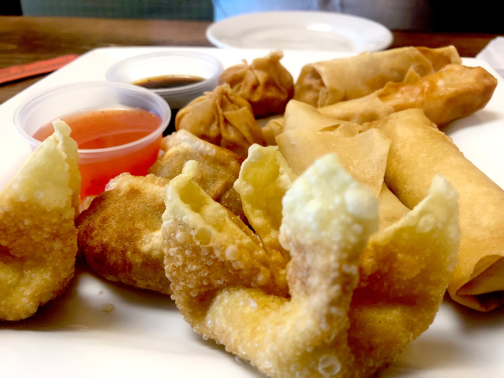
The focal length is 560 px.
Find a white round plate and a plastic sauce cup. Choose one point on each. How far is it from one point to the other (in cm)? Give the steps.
White round plate: at (300, 32), depth ≈ 44.4 cm
Plastic sauce cup: at (90, 101), depth ≈ 28.2 cm
Offset in the image plane ≈ 14.3 cm
Depth offset = 44.4 - 28.2 = 16.2 cm
Distance = √(offset in the image plane² + depth offset²) = √(14.3² + 16.2²) = 21.6 cm
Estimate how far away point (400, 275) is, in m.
0.164
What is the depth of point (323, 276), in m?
0.150
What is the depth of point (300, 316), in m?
0.155
